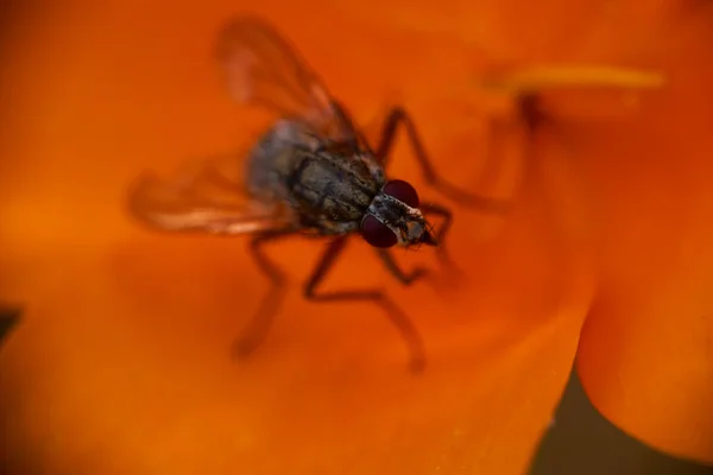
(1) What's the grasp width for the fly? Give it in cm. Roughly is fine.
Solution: approx. 1 cm
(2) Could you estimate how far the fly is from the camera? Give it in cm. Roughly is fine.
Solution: approx. 6 cm
